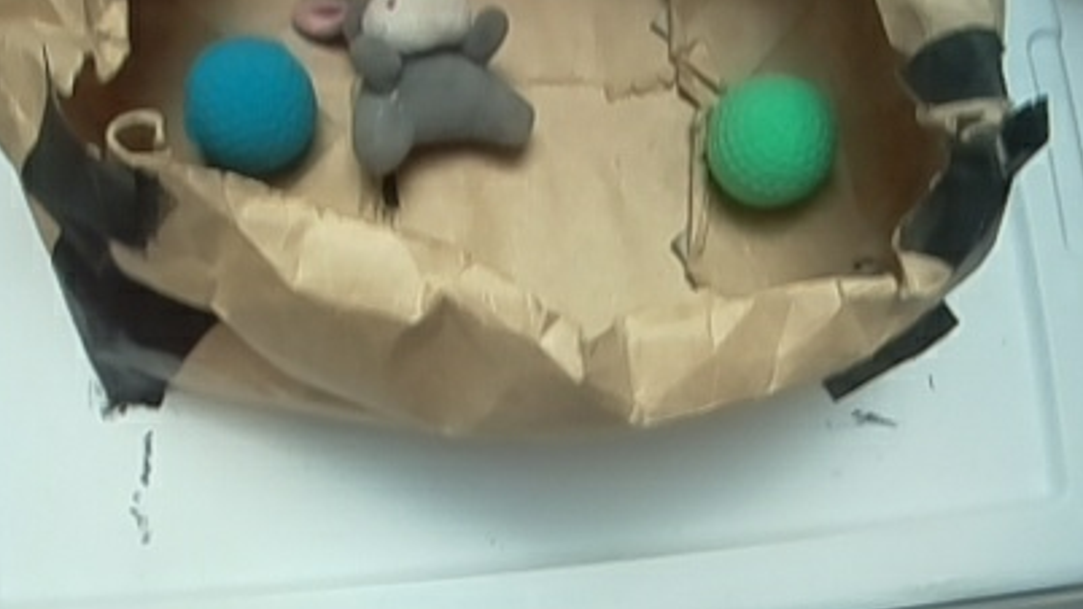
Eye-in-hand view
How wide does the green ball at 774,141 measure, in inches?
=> 1.5 inches
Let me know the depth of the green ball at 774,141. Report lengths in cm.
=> 26.3 centimetres
